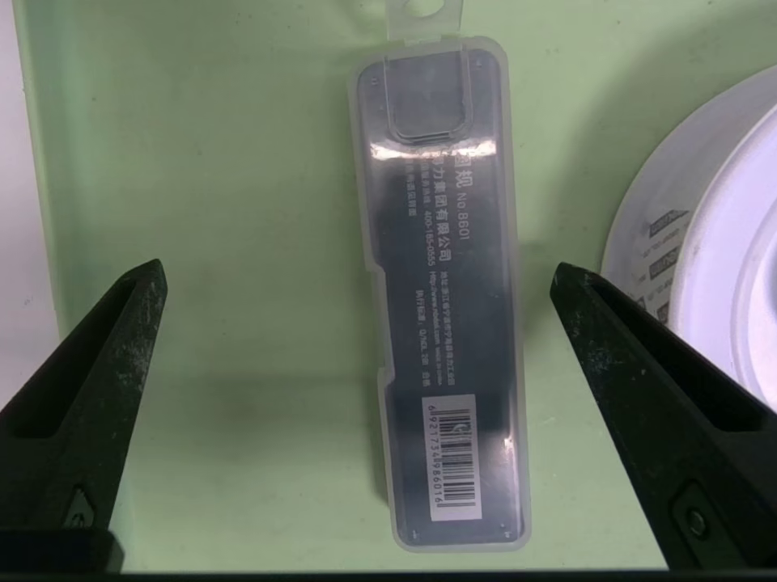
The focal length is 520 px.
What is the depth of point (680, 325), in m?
0.099
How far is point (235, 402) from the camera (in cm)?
15.2
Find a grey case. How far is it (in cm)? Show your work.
Location: (439, 324)
Opposite edges: (426, 43), (456, 549)
Size in the image = sqrt((456 - 426)^2 + (549 - 43)^2) = 507 px
Physical size ≈ 12.4 cm
Distance = focal length * physical size / size in the image = 520 * 12.4 / 507 = 12.7 cm
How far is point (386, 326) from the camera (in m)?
0.127
